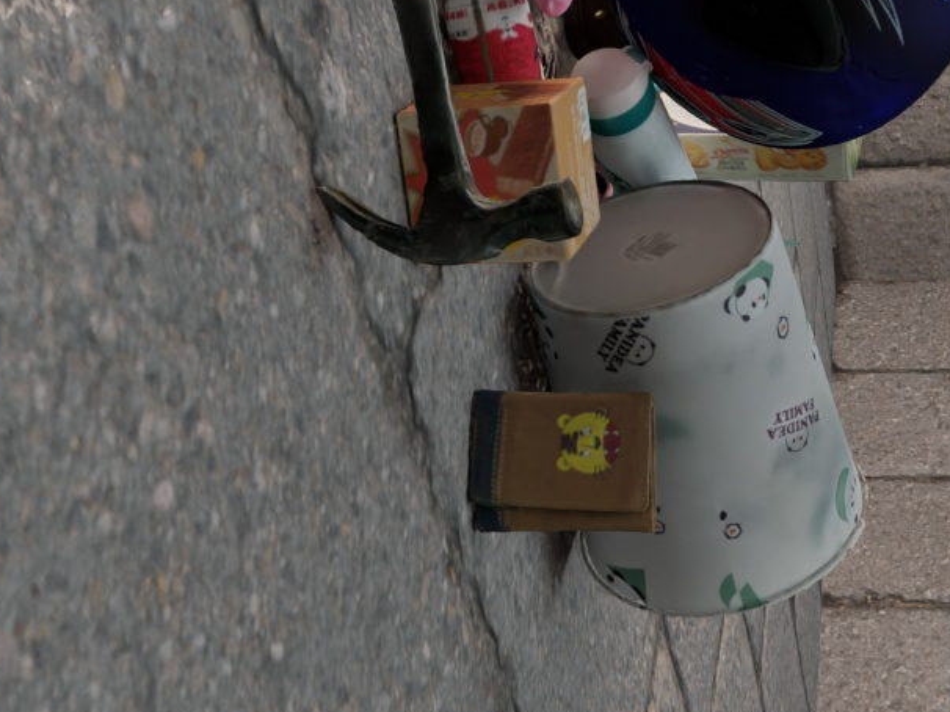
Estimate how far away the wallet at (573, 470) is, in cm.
90.7
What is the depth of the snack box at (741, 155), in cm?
126.1
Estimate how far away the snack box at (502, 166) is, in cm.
84.1
